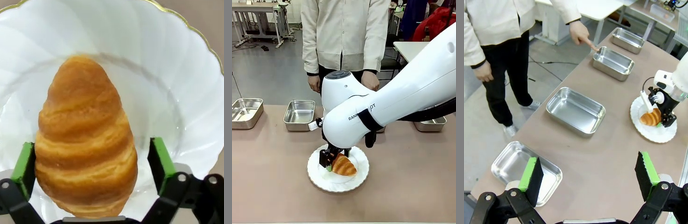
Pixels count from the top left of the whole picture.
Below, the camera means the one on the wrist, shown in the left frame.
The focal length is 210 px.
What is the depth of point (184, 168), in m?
0.101
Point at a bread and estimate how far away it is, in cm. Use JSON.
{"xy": [86, 137], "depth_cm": 10.7}
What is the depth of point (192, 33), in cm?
10.6
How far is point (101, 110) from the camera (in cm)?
10.9
